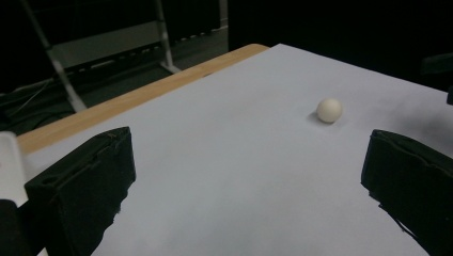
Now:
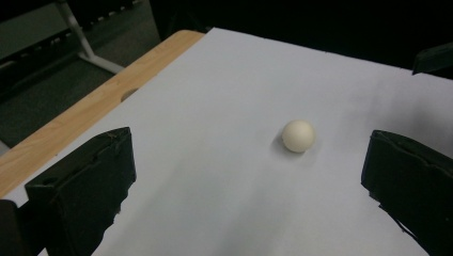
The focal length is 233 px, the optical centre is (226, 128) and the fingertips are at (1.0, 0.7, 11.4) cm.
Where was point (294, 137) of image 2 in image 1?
[325, 109]
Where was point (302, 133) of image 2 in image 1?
[332, 107]
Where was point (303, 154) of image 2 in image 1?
[332, 124]
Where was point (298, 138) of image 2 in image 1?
[328, 110]
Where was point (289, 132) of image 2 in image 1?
[322, 106]
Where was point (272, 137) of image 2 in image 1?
[309, 112]
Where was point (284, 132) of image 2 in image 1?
[319, 106]
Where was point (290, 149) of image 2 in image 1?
[321, 120]
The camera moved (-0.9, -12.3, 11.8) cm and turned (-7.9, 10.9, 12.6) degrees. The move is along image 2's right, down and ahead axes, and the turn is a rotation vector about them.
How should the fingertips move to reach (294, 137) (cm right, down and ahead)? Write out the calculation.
Same point in image 1: (325, 109)
Lens distortion: small
With the camera's turn undone = (325, 109) rotated by (7.9, -10.9, -12.6) degrees = (269, 62)
Disparity in y = 62 - 137 = -75 px
Pixels from centre = 62 - 128 = -66 px
Depth = (focal length * move down - pixels from centre * move ahead) / disparity = (233 * (-12.3) - (-66) * 11.8) / (-75) = (-2865.9 - (-778.8)) / (-75) = -2087.1 / (-75) = 27.8 cm
Right of the camera = (x - centre x) * depth / focal length = (294 - 226) * 27.8 / 233 = 8.1 cm
Down from the camera = (y - centre y) * depth / focal length = (137 - 128) * 27.8 / 233 = 1.1 cm
Offset = (right, down, depth) - fingertips = (8.1, 1.1, 27.8) - (1.0, 0.7, 11.4) = (7.1, 0.4, 16.4) cm
Is that point where the fingertips would close? no
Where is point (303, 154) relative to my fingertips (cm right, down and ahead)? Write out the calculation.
Same point in image 1: (332, 124)
Lens distortion: small
With the camera's turn undone = (332, 124) rotated by (7.9, -10.9, -12.6) degrees = (277, 76)
Disparity in y = 76 - 154 = -78 px
Pixels from centre = 76 - 128 = -52 px
Depth = (focal length * move down - pixels from centre * move ahead) / disparity = (233 * (-12.3) - (-52) * 11.8) / (-78) = (-2865.9 - (-613.6)) / (-78) = -2252.3 / (-78) = 28.9 cm
Right of the camera = (x - centre x) * depth / focal length = (303 - 226) * 28.9 / 233 = 9.6 cm
Down from the camera = (y - centre y) * depth / focal length = (154 - 128) * 28.9 / 233 = 3.2 cm
Offset = (right, down, depth) - fingertips = (9.6, 3.2, 28.9) - (1.0, 0.7, 11.4) = (8.6, 2.5, 17.5) cm
Is that point where the fingertips would close? no
